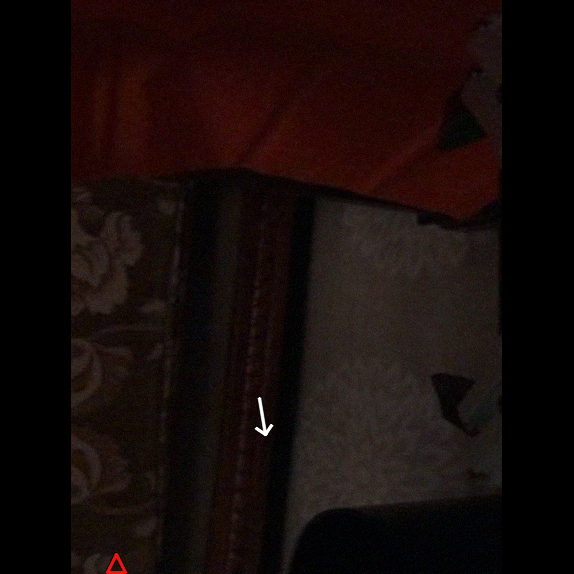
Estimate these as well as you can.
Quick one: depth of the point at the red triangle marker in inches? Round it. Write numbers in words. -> Thirty-two inches
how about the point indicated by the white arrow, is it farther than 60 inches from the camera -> No
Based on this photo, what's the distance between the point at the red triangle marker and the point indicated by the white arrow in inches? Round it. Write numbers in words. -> Twelve inches
